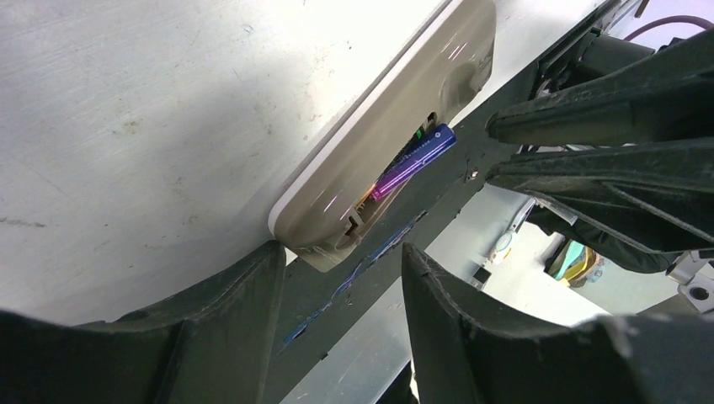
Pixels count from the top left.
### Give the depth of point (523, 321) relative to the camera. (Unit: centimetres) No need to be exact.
That's 7 cm.

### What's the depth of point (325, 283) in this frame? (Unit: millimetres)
Roughly 209 mm from the viewpoint.

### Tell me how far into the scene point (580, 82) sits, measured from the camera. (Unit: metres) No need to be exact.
That's 0.35 m.

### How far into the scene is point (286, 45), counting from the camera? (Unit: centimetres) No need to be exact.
Somewhere near 10 cm.

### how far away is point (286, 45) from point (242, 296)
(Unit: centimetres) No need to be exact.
Just about 7 cm.

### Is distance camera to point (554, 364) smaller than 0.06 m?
Yes

